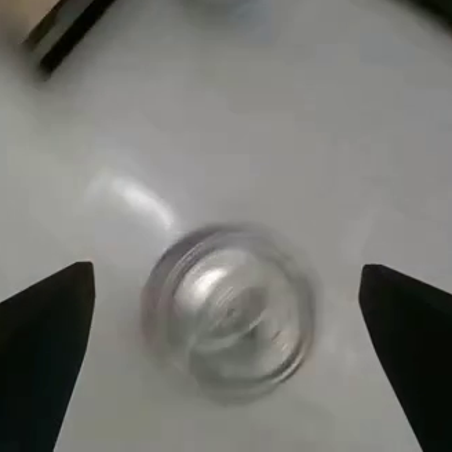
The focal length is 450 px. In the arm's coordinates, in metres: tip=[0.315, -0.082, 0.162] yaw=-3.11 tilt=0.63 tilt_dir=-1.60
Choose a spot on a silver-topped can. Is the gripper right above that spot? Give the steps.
Silver-topped can: at (228, 307)
Spot straight below the gripper: (192, 308)
Offset right in the image ~ 0.020 m
Offset up in the image ~ 0.000 m
Image right, in the arm's axes = (cos(yaw), sin(yaw)) = (cos(-3.11), sin(-3.11)) = (-1.000, -0.032)
Image up, in the arm's axes = (-sin(yaw), cos(yaw)) = (0.032, -1.000)
Move = offset right * image right + offset up * image up = 0.020 * (-1.000, -0.032) + 0.000 * (0.032, -1.000) = (-0.020, -0.001) m
Target = tip + move = (0.315, -0.082) + (-0.020, -0.001) = (0.295, -0.083) m
Distance to move = sqrt((-0.020)**2 + (-0.001)**2) = 0.02002 m
Lined up (within 0.02 m)? 0.02002 >= 0.02, so no
